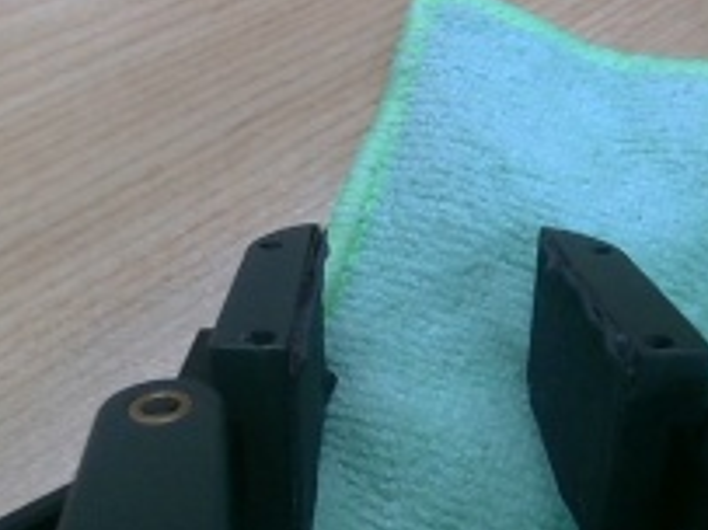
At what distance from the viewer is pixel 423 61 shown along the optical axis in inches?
5.27

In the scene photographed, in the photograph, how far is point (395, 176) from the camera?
0.408 feet

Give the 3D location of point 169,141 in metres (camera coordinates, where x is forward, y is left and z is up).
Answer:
(0.126, 0.030, 0.020)

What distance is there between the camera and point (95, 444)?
68 millimetres

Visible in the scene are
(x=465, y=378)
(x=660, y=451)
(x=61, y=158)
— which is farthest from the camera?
(x=61, y=158)

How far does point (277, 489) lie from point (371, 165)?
0.205ft

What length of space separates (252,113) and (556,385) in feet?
0.228

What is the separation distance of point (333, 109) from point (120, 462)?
3.16 inches

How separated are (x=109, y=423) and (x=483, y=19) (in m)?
0.101

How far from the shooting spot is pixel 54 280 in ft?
0.374

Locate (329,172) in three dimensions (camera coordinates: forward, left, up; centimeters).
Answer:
(12.5, 0.4, 1.5)

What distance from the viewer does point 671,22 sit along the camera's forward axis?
144mm

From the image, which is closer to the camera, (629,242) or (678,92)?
(629,242)

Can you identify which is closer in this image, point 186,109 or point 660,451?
point 660,451

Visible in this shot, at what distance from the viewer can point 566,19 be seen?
142mm

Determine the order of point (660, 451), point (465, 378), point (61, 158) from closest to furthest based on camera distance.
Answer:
point (660, 451)
point (465, 378)
point (61, 158)

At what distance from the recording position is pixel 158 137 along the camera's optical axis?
126mm

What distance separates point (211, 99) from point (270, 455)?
7.3 centimetres

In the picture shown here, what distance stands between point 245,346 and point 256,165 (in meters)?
0.055

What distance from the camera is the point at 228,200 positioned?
12.2cm

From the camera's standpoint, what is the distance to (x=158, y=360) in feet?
0.359

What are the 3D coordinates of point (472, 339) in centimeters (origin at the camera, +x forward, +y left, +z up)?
(10.2, -1.6, -1.0)

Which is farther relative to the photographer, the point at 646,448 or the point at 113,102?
the point at 113,102
